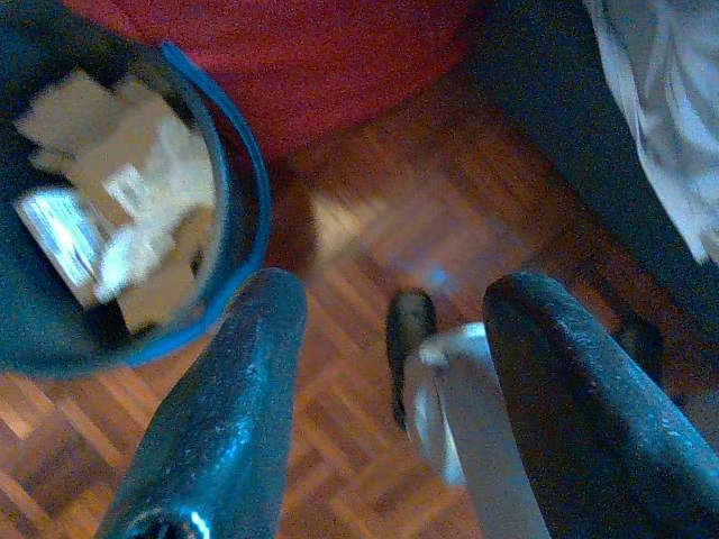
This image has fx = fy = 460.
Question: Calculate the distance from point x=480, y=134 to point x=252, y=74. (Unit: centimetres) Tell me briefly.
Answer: About 33.9 centimeters, straight-line.

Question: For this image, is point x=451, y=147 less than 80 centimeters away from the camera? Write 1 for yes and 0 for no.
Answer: 1

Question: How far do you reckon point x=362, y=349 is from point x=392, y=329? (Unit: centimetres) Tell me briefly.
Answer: 6.2 centimeters or so.

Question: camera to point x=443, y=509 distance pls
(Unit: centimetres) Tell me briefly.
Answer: That's 64.6 centimeters.

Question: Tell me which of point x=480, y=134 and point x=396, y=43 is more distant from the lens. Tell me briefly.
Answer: That's point x=480, y=134.

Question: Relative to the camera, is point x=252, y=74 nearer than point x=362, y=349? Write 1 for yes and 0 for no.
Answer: 1

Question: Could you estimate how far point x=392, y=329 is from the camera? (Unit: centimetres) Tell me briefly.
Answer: Roughly 61.5 centimeters.

